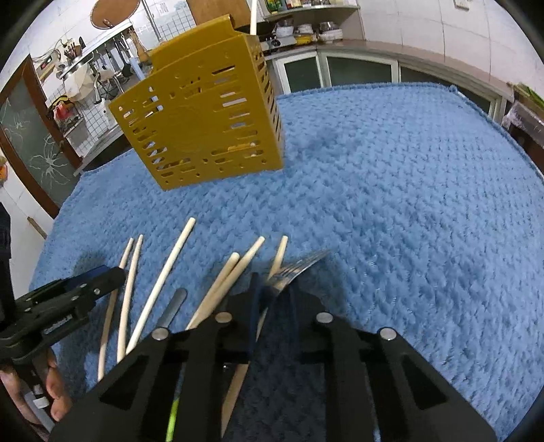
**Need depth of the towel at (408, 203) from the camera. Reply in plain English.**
Measured from the camera, the towel at (408, 203) is 13.8 centimeters away.

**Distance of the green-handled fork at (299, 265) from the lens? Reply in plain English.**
The green-handled fork at (299, 265) lies at roughly 12.3 centimeters from the camera.

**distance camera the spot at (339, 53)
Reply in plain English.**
The image puts the spot at (339, 53) at a depth of 81.2 centimeters.

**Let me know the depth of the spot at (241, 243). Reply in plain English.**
The range from the camera to the spot at (241, 243) is 15.3 centimeters.

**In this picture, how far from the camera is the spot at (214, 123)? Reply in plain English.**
The image puts the spot at (214, 123) at a depth of 16.1 centimeters.

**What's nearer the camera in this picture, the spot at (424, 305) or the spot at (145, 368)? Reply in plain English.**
Between the spot at (145, 368) and the spot at (424, 305), the nearer to the camera turns out to be the spot at (145, 368).

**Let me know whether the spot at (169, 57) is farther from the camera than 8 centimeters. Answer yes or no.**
Yes.

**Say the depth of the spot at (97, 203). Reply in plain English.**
The distance between the lens and the spot at (97, 203) is 28.5 centimeters.

